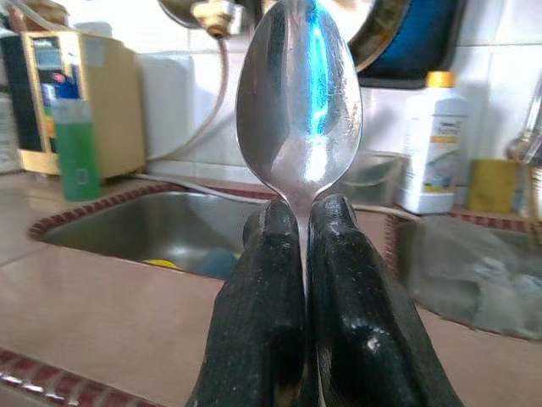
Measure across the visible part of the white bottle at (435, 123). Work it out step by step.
Physical span ≈ 22.4 cm
Opposite edges: (426, 213), (441, 71)
Span in the image = √((441 - 426)² + (213 - 71)²) = 143 px
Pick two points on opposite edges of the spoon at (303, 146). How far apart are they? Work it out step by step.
Physical span ≈ 4.0 cm
Opposite edges: (240, 146), (357, 146)
Span in the image = 357 - 240 = 117 px
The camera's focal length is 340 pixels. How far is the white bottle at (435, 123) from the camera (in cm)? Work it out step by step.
Depth = focal length · physical span / span in the image = 340 · 22.4 / 143 = 53.3 cm
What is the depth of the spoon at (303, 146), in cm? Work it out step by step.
Depth = focal length · physical span / span in the image = 340 · 4.0 / 117 = 11.6 cm
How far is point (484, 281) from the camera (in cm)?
51.2
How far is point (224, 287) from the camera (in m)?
0.067
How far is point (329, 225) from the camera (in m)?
0.083
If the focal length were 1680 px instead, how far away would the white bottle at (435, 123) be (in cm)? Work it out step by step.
Depth = focal length · physical span / span in the image = 1680 · 22.4 / 143 = 263.2 cm
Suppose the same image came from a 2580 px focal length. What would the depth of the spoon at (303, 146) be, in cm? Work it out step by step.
Depth = focal length · physical span / span in the image = 2580 · 4.0 / 117 = 88.2 cm
